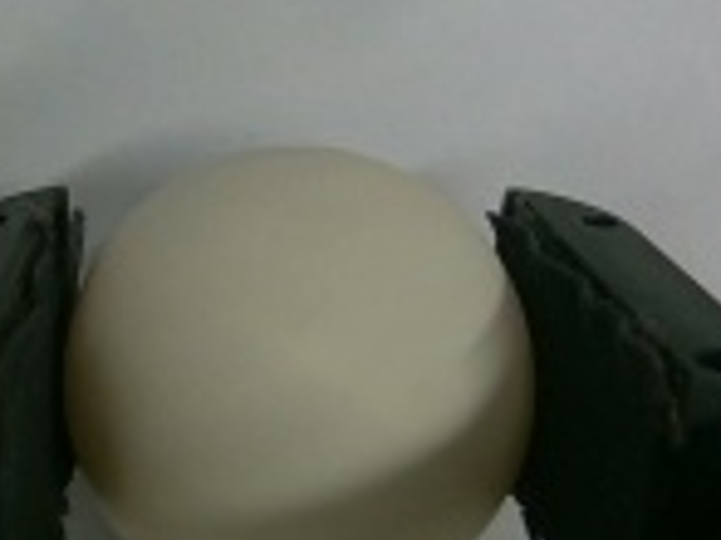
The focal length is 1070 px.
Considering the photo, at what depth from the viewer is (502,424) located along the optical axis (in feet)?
0.27

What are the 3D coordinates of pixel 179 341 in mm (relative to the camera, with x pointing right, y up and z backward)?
(-14, -5, -78)

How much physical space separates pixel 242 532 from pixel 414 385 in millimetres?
16

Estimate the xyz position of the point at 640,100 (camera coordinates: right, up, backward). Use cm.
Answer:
(3.1, 1.9, -12.5)

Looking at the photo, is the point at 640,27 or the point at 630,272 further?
the point at 640,27

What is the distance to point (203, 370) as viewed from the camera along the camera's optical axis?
0.254 feet

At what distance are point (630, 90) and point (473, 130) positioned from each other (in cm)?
1.9

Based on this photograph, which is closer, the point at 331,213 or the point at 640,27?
the point at 331,213

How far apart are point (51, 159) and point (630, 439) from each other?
0.215 ft

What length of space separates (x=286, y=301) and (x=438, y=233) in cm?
1.5

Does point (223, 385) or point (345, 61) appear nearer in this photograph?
point (223, 385)

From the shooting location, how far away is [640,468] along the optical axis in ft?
0.24

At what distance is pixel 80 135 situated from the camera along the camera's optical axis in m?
0.11

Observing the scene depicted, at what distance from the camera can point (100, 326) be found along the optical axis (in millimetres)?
82

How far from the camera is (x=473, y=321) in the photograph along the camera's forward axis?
0.271 ft

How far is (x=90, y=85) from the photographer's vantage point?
111mm

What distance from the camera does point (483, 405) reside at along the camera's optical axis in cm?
8.2

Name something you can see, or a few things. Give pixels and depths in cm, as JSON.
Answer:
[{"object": "cream ball", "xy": [291, 375], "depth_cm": 7.7}]
